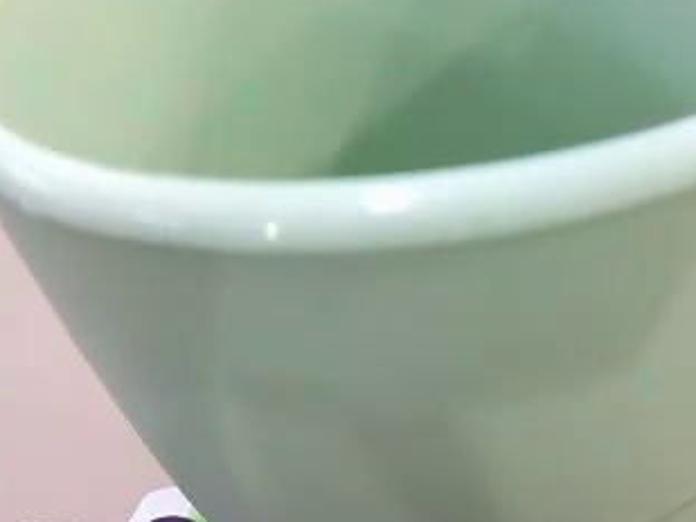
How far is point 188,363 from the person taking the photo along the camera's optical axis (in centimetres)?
6.0

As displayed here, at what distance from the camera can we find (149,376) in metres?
0.064

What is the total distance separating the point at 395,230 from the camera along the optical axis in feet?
0.154

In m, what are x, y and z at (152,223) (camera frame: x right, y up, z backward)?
(-0.012, 0.002, -0.050)

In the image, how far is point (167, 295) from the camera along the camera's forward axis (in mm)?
54

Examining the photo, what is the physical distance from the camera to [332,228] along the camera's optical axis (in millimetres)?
47

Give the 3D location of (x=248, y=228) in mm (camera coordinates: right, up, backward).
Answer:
(-6, 2, -48)

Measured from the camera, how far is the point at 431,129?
0.409 ft

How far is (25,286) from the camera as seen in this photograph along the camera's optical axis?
308mm

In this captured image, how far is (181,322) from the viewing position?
0.183 ft

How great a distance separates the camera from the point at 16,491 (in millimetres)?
234

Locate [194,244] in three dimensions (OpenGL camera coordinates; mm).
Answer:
(-9, 1, -49)
